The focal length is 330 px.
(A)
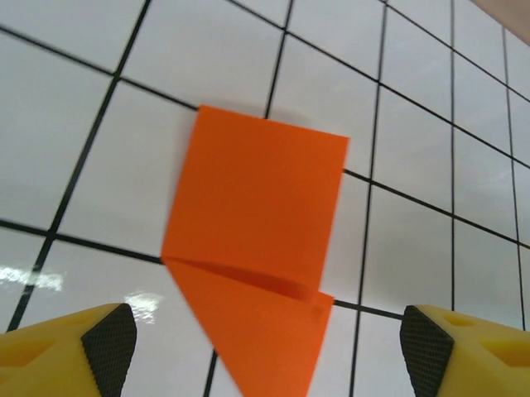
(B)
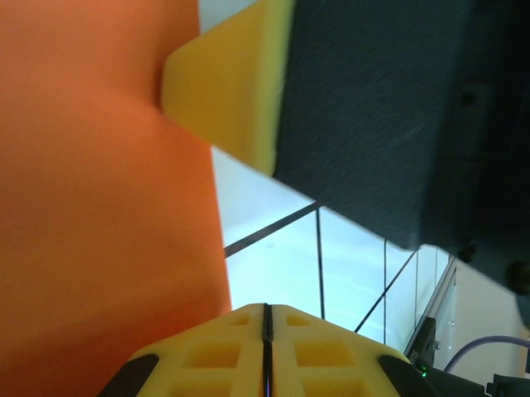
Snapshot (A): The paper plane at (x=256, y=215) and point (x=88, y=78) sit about 127 millimeters from each other.
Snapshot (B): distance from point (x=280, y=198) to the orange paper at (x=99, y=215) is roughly 76 millimeters
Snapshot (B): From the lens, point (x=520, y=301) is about 63 millimeters away.
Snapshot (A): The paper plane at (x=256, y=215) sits 196 millimeters from the camera.
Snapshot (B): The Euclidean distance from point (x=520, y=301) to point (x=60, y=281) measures 97 millimeters.
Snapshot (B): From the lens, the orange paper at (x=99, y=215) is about 80 millimeters away.
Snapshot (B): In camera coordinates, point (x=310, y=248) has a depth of 163 millimeters.
